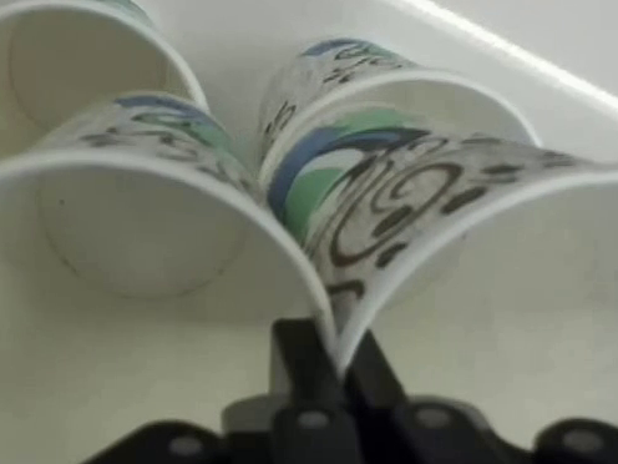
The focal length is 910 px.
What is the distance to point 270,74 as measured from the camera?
36.7 cm

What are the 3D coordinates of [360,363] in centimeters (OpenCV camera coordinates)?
(0.8, 2.1, 15.0)

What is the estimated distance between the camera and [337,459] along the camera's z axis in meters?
0.117

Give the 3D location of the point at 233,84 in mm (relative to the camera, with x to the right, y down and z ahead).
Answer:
(-30, -59, 365)

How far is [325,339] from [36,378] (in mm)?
89

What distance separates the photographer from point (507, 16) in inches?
14.68

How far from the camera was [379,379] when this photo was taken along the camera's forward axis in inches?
5.70

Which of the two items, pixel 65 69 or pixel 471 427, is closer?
pixel 471 427

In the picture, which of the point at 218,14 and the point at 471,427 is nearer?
the point at 471,427

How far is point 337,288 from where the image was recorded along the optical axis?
0.174 metres

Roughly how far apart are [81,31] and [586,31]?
0.196 meters

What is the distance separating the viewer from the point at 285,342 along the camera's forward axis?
0.519 ft

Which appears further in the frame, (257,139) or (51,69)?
(257,139)

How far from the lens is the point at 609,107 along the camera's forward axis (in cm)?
39.5

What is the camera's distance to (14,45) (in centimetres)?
34.4

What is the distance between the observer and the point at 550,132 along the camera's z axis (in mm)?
396

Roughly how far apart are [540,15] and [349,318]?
24.9cm

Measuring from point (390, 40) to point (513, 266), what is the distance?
173 millimetres

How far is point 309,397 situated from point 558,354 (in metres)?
0.093

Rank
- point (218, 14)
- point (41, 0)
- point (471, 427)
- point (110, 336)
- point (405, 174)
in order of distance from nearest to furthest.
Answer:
point (471, 427) → point (405, 174) → point (110, 336) → point (41, 0) → point (218, 14)

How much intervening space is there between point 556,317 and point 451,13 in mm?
186

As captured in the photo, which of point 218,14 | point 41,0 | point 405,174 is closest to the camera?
point 405,174

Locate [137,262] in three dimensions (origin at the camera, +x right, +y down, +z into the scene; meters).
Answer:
(-0.049, 0.009, 0.255)
